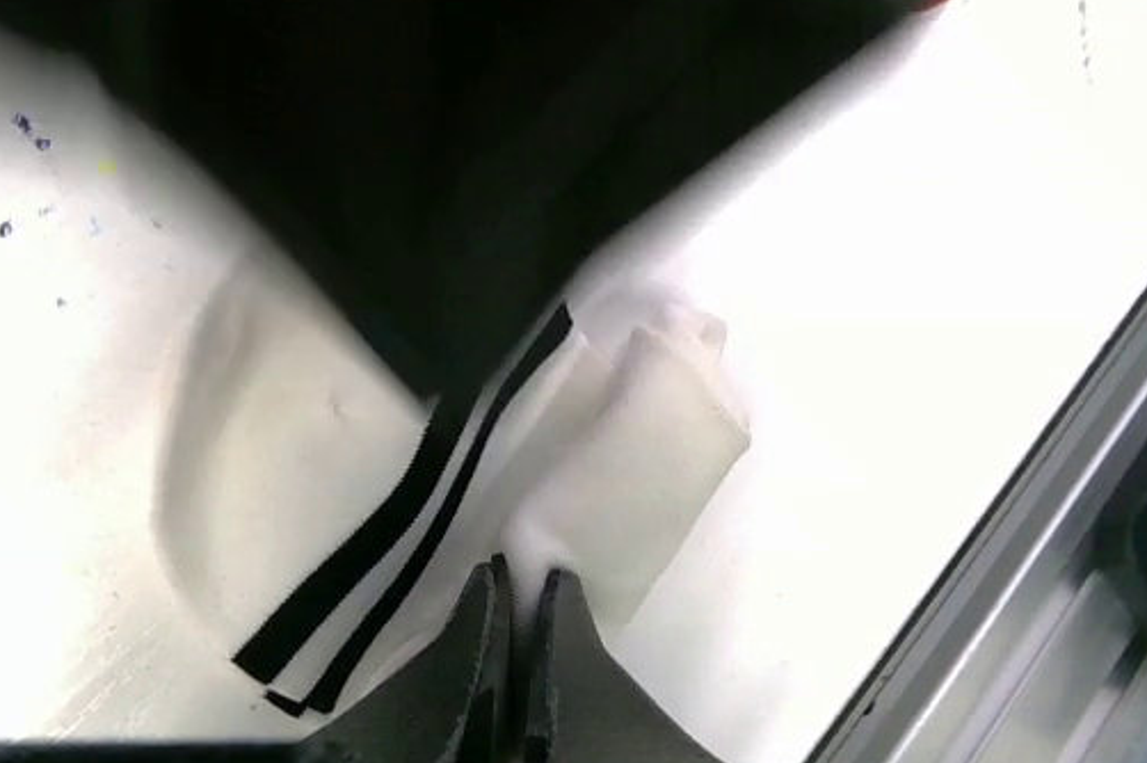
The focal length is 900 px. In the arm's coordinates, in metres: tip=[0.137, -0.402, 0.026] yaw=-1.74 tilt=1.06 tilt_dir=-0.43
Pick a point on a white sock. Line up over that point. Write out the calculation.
White sock: at (608, 444)
Where the gripper would land: (501, 589)
Gap right in the picture ~ 0.014 m
Gap up in the picture ~ 0.026 m
Picture right, in the arm's axes = (cos(yaw), sin(yaw)) = (cos(-1.74), sin(-1.74)) = (-0.168, -0.986)
Picture up, in the arm's axes = (-sin(yaw), cos(yaw)) = (0.986, -0.168)
Move = gap right * picture right + gap up * picture up = 0.014 * (-0.168, -0.986) + 0.026 * (0.986, -0.168) = (0.023, -0.018) m
New position = tip + move = (0.137, -0.402) + (0.023, -0.018) = (0.160, -0.420) m
Distance to move = sqrt(0.023**2 + (-0.018)**2) = 0.029 m
Already lined up (within 0.02 m)? 0.029 >= 0.02, so no
